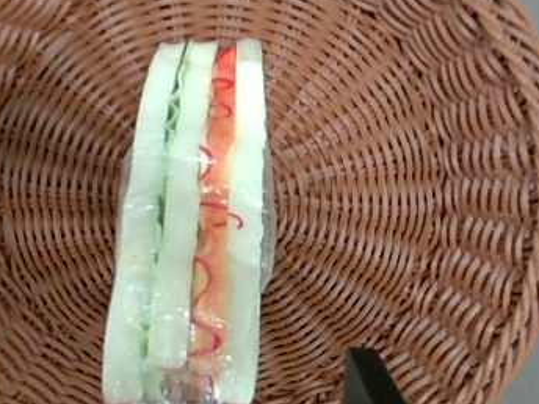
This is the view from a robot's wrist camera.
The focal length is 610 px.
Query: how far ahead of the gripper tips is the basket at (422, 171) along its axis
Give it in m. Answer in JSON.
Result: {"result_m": 0.131}
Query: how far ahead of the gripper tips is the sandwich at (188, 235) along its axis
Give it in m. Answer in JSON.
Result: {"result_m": 0.045}
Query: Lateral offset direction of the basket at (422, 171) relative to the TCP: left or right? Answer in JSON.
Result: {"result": "right"}
